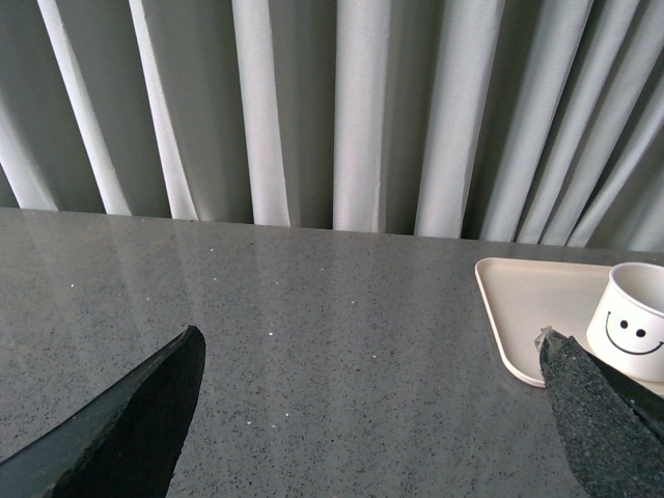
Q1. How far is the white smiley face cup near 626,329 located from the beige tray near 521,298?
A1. 0.138 meters.

